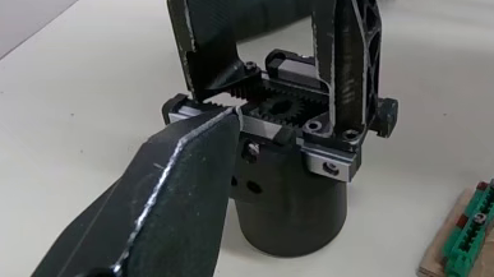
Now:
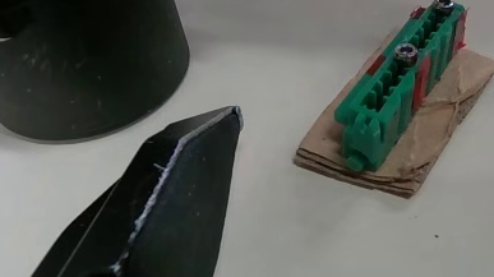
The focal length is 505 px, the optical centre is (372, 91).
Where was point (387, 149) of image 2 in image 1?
[469, 270]
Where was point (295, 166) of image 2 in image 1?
out of view
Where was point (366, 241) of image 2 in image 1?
out of view
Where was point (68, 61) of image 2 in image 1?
[309, 219]
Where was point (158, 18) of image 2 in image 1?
[344, 191]
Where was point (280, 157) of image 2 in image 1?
[410, 272]
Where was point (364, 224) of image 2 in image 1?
out of view
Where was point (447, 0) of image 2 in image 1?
out of view
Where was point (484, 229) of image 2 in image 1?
out of view
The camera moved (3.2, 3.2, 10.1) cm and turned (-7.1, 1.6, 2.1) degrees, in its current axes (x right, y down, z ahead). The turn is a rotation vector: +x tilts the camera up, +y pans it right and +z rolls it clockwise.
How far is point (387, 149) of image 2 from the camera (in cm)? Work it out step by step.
Same point in image 1: (469, 270)
Lens distortion: small
Without the rotation = (469, 270) rotated by (7.1, -1.6, -2.1) degrees = (456, 198)
Disparity in x = 456 - 387 = 69 px
Pixels from centre = 456 - 372 = 84 px
Depth = (focal length · move right - pixels from centre · move ahead) / disparity = (505 · 3.2 - 84 · 10.1) / 69 = (1616 - 848.4) / 69 = 767.6 / 69 = 11.1 cm
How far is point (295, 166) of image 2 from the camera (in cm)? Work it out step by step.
Same point in image 1: out of view, so can't triangulate
Depth by eye ≈ 10.7 cm
